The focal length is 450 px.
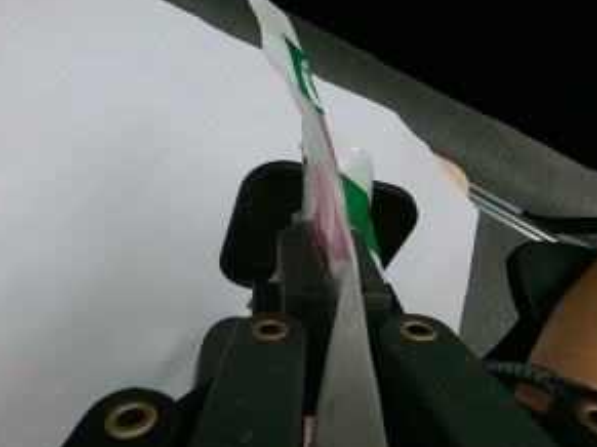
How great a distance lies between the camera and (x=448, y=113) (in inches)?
59.58

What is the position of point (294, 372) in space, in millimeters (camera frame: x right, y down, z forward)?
(-1, 21, 64)

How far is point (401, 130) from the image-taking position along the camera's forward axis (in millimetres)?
436

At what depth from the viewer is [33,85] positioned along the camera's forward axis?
0.34 meters

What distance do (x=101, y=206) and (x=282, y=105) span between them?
0.19m

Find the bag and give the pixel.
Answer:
(323, 158)

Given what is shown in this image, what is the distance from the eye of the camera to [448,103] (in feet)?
5.05

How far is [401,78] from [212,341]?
58.09 inches

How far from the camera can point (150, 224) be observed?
31.3 cm

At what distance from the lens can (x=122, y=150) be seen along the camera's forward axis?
0.34 m

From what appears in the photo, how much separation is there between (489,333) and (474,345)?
6.2 cm

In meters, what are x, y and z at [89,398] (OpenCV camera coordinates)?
(-0.119, 0.100, 0.246)

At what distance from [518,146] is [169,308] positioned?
1.56 metres

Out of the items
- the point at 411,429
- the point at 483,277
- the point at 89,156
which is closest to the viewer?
the point at 411,429

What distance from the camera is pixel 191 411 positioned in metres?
0.06

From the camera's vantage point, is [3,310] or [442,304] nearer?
[3,310]

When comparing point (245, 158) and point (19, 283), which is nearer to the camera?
point (19, 283)

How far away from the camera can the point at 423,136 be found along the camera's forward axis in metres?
1.42
